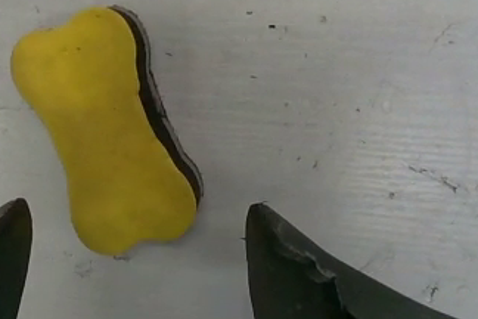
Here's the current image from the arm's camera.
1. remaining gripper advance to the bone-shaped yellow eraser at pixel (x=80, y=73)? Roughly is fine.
The bone-shaped yellow eraser at pixel (x=80, y=73): 4 centimeters.
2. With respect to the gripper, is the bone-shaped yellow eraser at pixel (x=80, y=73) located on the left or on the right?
For the bone-shaped yellow eraser at pixel (x=80, y=73), it's left.
